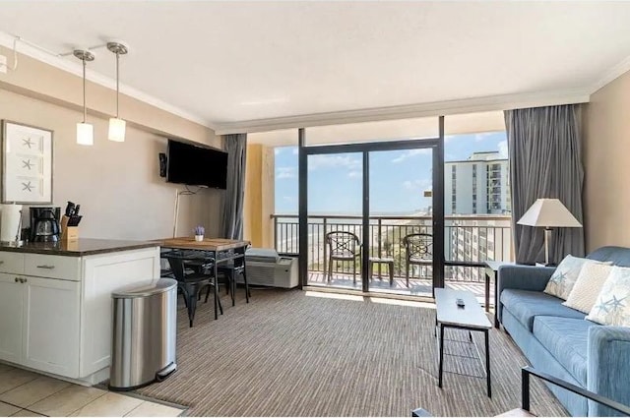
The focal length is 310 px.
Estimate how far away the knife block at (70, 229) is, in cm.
247.5
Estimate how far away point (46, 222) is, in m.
2.582
